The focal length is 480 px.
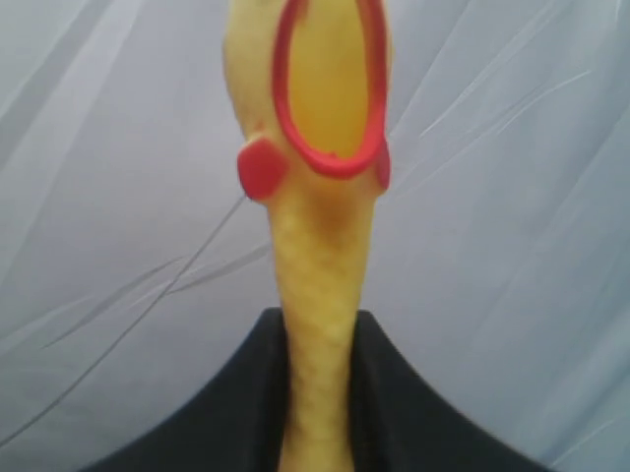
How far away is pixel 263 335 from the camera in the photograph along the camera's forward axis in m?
0.099

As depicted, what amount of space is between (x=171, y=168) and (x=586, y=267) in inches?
23.19

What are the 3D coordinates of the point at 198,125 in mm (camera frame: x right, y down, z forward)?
(-98, -75, 411)

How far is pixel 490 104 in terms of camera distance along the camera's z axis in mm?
533

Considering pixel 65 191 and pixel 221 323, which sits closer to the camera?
pixel 65 191

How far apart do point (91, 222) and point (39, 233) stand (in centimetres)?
3.7

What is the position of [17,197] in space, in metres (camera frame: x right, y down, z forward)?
(-0.224, -0.013, 0.369)

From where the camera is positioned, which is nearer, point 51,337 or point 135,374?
point 51,337

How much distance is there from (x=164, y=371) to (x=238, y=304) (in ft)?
0.306

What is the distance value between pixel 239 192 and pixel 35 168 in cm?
16.1

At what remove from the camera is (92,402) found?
448 millimetres

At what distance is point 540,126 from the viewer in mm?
572

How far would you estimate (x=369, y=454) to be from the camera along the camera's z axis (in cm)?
8.0

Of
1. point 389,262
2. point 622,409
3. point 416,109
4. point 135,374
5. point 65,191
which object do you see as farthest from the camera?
point 622,409

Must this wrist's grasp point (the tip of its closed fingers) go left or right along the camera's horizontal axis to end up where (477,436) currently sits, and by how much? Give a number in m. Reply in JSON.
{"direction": "right", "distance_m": 0.021}

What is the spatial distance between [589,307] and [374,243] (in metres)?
0.410

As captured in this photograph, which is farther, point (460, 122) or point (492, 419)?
point (492, 419)

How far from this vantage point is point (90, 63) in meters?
0.361

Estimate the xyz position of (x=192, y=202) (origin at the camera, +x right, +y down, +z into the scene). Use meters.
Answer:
(-0.108, -0.010, 0.429)

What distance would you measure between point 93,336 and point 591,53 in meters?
0.605

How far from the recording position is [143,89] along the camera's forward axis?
1.256 feet

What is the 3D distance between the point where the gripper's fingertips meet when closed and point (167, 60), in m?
0.327

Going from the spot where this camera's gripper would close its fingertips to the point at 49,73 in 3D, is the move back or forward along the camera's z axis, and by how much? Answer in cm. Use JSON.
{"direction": "forward", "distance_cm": 23.2}

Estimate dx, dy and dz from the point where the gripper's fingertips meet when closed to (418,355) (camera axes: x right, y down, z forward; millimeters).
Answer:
(129, 145, 487)

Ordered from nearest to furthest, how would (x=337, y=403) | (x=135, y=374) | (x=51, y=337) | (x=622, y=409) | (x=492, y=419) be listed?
(x=337, y=403), (x=51, y=337), (x=135, y=374), (x=492, y=419), (x=622, y=409)

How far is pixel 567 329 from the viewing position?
723mm

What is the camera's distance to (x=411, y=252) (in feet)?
1.816
